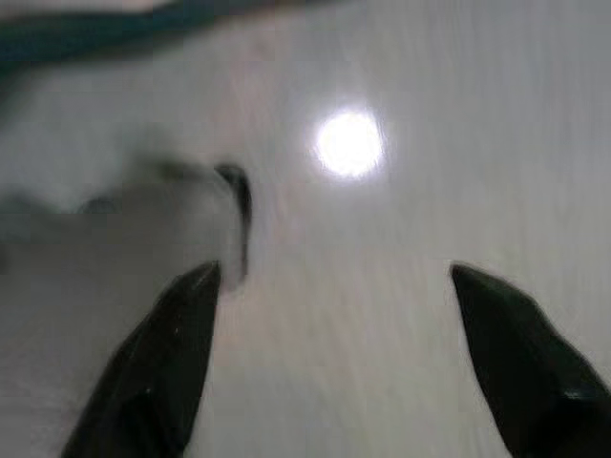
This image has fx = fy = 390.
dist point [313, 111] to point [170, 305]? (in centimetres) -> around 55.0 cm
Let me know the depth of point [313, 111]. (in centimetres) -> around 59.8 cm
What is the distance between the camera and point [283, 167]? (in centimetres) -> around 60.2 cm
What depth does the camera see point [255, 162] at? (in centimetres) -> around 59.5 cm
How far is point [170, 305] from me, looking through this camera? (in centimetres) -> around 8.5 cm
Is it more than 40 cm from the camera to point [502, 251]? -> yes
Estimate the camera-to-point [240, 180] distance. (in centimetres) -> around 59.6 cm
